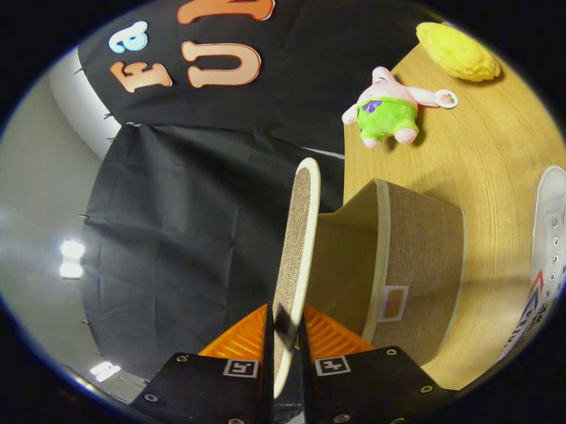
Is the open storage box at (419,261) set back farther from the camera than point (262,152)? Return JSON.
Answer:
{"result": false}
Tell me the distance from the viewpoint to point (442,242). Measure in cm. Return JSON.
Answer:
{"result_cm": 18.7}
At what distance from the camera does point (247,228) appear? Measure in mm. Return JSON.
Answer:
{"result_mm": 950}
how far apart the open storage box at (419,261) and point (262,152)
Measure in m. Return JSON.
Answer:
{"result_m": 1.042}
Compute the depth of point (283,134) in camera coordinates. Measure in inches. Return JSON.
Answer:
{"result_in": 44.0}
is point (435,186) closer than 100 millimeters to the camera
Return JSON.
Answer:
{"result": false}
